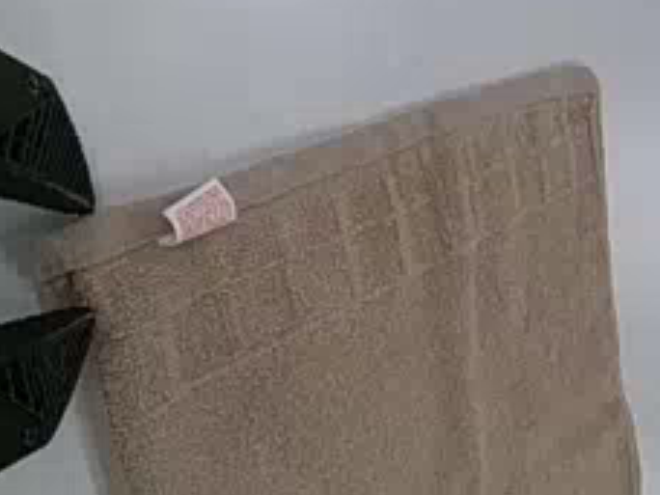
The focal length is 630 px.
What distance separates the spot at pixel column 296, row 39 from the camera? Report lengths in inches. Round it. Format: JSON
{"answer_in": 11}
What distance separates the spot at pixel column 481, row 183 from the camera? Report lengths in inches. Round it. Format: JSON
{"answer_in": 13}
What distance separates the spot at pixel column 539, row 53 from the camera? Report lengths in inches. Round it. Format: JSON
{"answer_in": 14}
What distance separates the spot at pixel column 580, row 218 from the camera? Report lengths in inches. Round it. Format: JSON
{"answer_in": 15}
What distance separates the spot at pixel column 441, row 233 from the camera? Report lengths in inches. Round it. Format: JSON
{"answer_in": 13}
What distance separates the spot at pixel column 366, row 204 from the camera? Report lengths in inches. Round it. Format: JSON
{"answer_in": 11}
